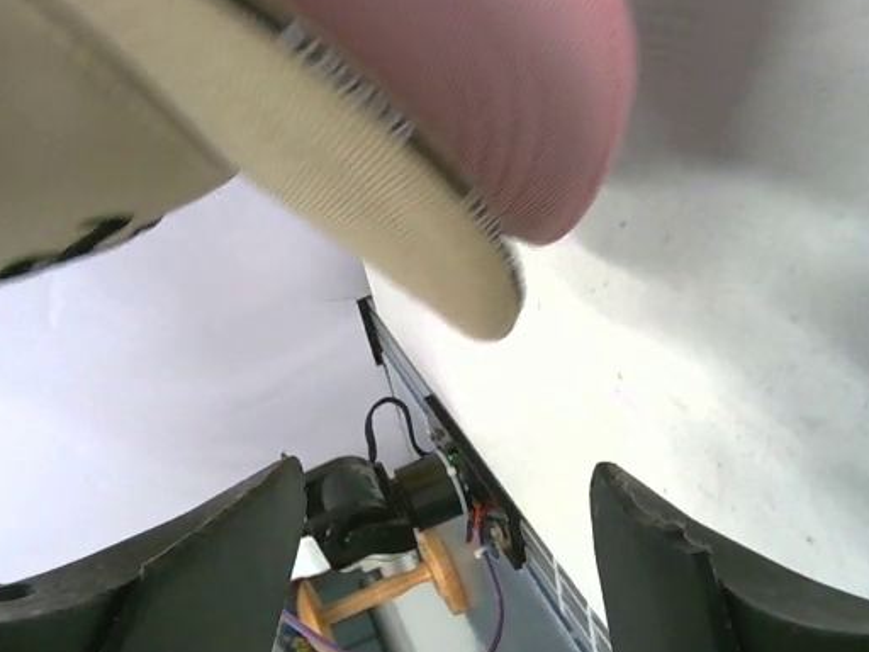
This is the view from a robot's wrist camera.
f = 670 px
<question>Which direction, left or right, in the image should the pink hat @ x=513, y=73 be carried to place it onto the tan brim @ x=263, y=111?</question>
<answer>left</answer>
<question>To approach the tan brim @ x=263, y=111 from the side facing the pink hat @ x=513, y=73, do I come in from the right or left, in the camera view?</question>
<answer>right</answer>
